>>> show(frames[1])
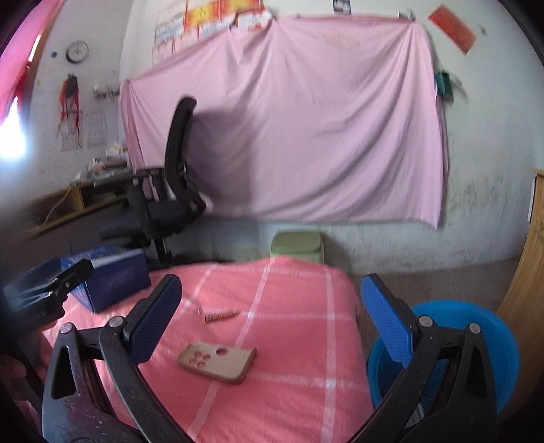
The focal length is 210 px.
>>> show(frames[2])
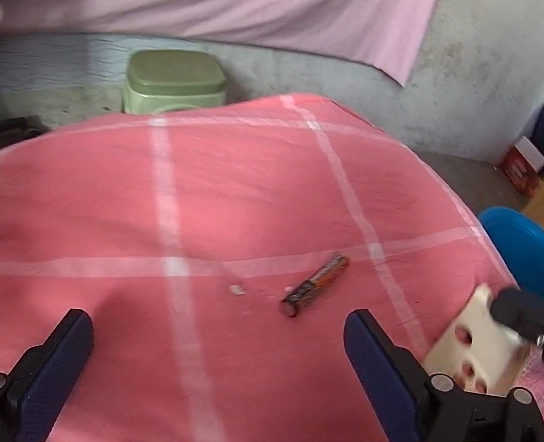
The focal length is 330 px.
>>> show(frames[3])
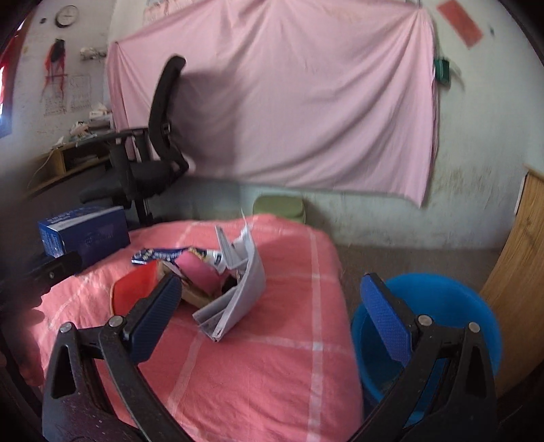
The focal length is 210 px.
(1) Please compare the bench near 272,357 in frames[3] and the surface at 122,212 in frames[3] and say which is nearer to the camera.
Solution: The bench near 272,357 in frames[3].
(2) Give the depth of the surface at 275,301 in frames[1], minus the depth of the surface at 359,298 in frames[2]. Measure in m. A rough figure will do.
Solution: 0.13 m.
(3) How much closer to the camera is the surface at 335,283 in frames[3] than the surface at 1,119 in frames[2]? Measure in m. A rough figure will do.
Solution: 0.52 m.
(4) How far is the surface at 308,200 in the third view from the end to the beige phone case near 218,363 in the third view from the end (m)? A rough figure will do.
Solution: 0.92 m.
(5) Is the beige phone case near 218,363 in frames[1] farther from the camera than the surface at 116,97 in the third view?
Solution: Nope.
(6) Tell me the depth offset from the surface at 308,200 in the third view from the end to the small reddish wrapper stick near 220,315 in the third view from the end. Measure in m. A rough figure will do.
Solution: -0.77 m.
